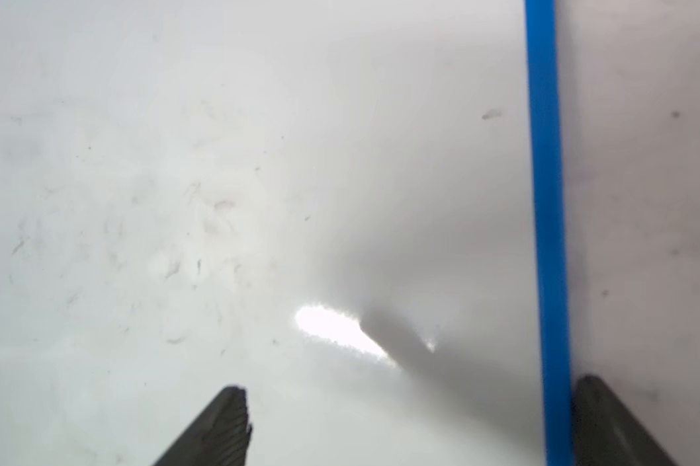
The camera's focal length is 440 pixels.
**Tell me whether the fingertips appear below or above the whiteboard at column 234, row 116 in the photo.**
Below

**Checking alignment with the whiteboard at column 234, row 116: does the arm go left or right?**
Left

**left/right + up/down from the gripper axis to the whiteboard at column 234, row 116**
Left: 5.2 centimetres and up: 4.1 centimetres

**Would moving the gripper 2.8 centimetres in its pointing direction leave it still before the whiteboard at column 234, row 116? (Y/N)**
Y

